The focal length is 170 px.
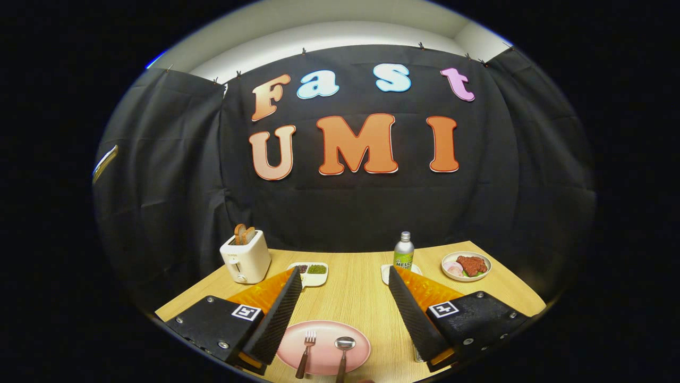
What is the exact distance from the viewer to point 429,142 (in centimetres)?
68.1

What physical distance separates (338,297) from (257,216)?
0.694m

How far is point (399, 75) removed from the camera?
0.624m

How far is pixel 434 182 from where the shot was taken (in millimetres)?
715

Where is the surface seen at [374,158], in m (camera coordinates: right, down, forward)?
(0.135, -0.202, 0.732)

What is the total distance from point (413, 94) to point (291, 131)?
0.624m

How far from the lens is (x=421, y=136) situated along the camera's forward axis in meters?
0.681

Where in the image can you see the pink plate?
[324, 332]

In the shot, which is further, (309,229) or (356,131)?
(309,229)

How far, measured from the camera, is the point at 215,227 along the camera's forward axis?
818mm

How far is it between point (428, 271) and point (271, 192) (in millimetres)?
817

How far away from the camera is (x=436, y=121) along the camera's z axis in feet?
2.136

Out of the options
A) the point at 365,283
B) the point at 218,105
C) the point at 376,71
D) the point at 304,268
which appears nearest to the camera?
the point at 365,283

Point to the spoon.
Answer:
[344,346]

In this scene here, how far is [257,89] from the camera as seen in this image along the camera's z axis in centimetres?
73.4

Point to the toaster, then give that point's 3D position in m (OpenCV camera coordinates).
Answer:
(245, 256), at (-0.297, 0.201, 0.440)

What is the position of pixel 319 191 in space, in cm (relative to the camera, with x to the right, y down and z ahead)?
(-11.6, -4.0, 80.4)

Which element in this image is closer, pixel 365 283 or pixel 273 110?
pixel 365 283

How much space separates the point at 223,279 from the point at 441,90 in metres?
1.357

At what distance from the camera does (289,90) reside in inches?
28.28
